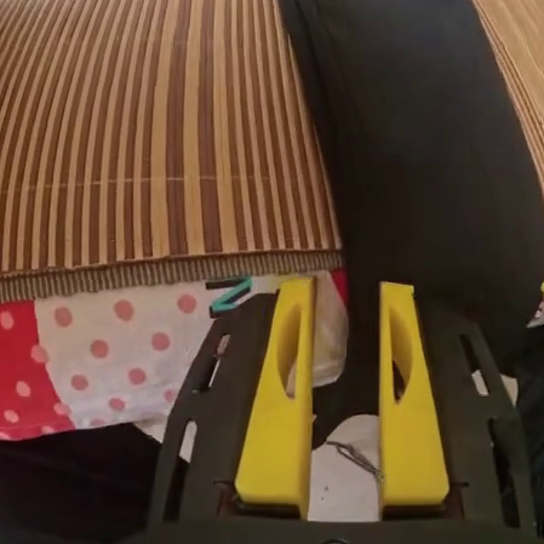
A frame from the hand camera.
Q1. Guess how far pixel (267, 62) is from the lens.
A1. Around 26.5 centimetres.

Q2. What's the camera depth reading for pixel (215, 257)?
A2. Around 21.3 centimetres.

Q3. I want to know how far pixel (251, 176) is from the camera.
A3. Around 23.5 centimetres.

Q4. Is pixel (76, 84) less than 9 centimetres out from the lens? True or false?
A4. False.

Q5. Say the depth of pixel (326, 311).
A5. Around 23.2 centimetres.

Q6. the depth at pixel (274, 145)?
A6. Around 24.6 centimetres.

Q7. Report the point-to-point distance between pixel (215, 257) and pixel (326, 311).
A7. Around 8.3 centimetres.

